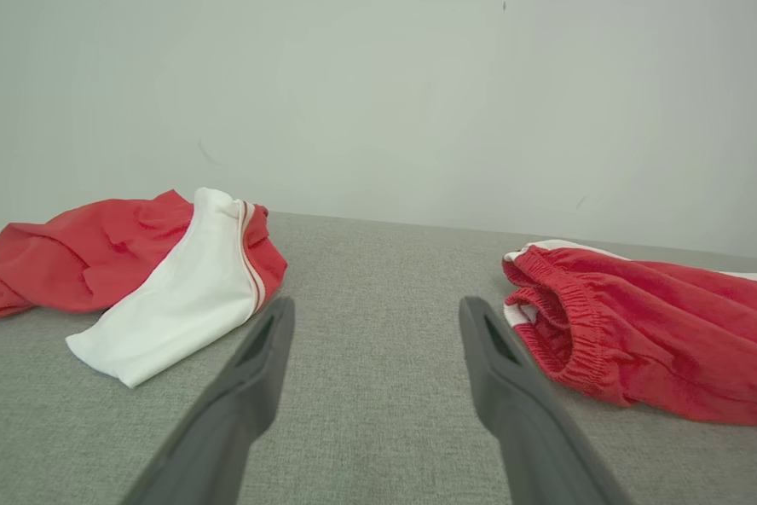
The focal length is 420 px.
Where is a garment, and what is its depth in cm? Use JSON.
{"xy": [214, 281], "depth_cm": 25.2}
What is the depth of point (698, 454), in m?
0.208
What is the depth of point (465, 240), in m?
0.415
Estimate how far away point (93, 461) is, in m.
0.187
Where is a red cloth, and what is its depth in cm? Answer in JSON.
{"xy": [680, 338], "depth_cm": 22.3}
